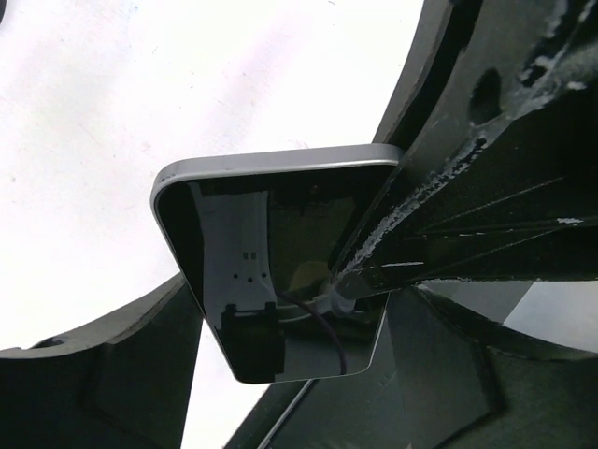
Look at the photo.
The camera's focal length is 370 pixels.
From the camera, how far is pixel 72,201? -> 13.0 inches
How far off is pixel 75,61 from whoever took this picture? -> 12.4 inches
What's the camera's distance to pixel 343,216? -> 3.9 inches
More than 10 inches between the camera and pixel 238,335? Yes or no? -> no
Say which is nearer to the lens: pixel 364,92 or pixel 493,112. -> pixel 493,112
I'm wondering how far pixel 364,92 is from pixel 238,335. -> 10.9 inches
